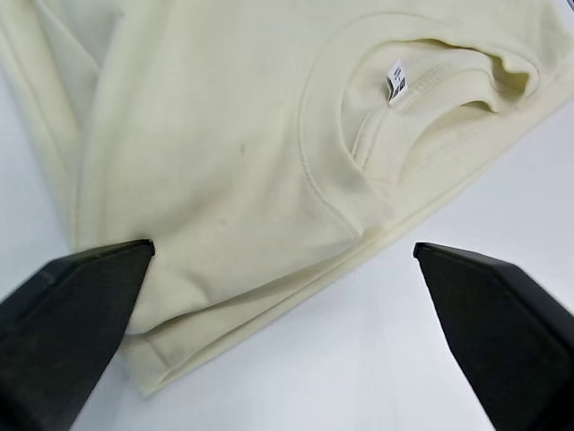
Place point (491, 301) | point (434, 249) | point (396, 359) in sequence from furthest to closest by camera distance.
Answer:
point (396, 359) → point (434, 249) → point (491, 301)

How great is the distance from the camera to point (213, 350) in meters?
0.103

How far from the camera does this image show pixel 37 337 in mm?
53

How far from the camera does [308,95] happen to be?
12.1cm

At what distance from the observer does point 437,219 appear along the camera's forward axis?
0.486ft

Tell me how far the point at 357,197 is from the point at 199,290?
70 millimetres

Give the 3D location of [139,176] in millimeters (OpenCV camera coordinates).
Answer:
(-48, -18, 90)

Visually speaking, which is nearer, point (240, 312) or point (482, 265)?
point (482, 265)

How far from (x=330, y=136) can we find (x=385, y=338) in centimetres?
9.7

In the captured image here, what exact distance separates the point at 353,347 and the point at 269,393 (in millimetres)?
42

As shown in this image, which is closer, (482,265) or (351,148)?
(482,265)

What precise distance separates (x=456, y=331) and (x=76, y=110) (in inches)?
5.93

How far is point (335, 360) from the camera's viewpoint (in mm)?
123

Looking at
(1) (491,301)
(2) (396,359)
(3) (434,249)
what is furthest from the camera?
(2) (396,359)

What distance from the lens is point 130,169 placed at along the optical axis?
89 mm

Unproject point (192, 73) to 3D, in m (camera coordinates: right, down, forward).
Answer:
(-0.035, -0.058, 0.100)

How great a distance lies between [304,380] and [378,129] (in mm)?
115

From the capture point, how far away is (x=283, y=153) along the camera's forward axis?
0.361ft

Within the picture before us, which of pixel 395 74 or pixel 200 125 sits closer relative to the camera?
pixel 200 125

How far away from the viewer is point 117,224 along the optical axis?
89 mm

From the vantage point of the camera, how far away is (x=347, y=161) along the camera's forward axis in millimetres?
112

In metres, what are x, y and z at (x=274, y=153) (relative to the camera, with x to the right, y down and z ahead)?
(-0.005, -0.031, 0.109)

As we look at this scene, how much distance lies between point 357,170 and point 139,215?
3.29 inches
